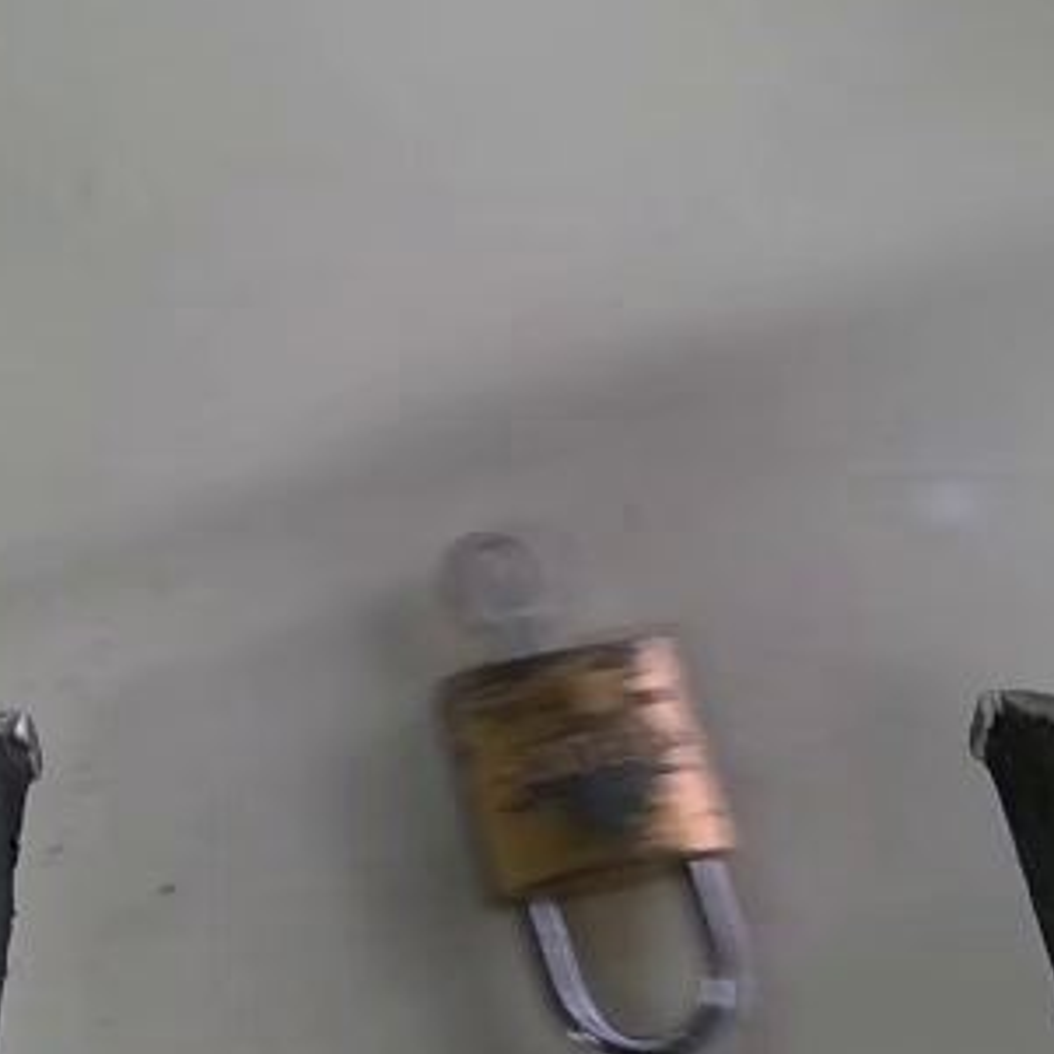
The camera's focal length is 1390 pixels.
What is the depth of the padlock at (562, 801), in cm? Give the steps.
Physical size: about 2.0 cm
Opposite edges: (478, 827), (709, 757)
Size in pixels = sqrt((709 - 478)^2 + (827 - 757)^2) = 241 px
Distance from the camera = focal length * physical size / size in pixels = 1390 * 2.0 / 241 = 11.5 cm
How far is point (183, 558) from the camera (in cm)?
12.8
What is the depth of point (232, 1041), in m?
0.109
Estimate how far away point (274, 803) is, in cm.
11.8
